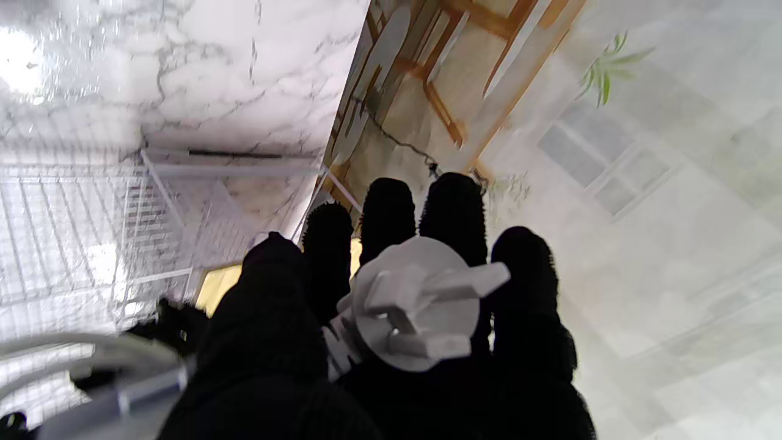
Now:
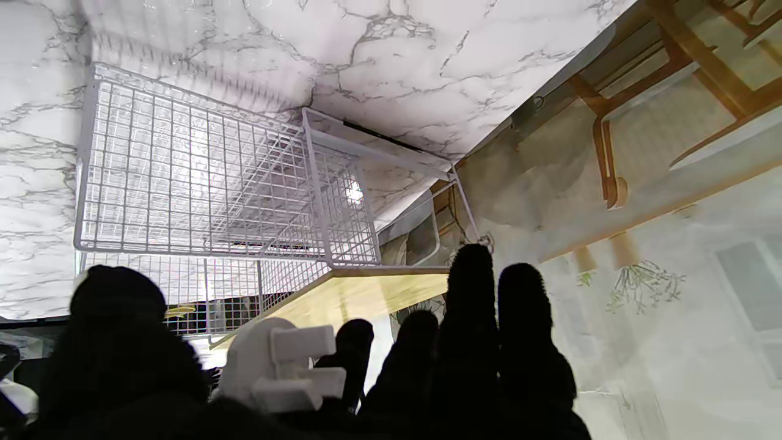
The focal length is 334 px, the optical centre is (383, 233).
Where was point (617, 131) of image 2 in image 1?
[440, 86]
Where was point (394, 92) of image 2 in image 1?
[221, 111]
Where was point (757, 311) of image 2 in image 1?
[578, 173]
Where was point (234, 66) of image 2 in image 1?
[52, 131]
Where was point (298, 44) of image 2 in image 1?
[104, 93]
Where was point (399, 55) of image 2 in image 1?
[204, 77]
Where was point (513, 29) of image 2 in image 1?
[291, 28]
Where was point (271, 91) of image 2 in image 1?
[101, 144]
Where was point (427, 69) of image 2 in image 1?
[238, 82]
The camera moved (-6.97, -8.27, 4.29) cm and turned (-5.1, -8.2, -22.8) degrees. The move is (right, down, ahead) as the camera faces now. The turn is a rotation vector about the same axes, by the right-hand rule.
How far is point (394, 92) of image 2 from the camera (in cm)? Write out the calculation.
Same point in image 1: (221, 111)
Lens distortion: small
With the camera's turn undone = (221, 111) rotated by (5.1, 8.2, 22.8) degrees = (334, 39)
Parallax in x = 334 - 394 = -60 px
Pixels from centre = 334 - 383 = -49 px
Depth = (focal length * move right - pixels from centre * move ahead) / parallax = (334 * (-6.97) - (-49) * 4.29) / (-60) = (-2327.98 - (-210.21)) / (-60) = -2117.77 / (-60) = 35.3 cm
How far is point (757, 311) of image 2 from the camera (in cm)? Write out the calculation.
Same point in image 1: (578, 173)
Lens distortion: too large to triangulate
Estimated depth ≈ 35.5 cm
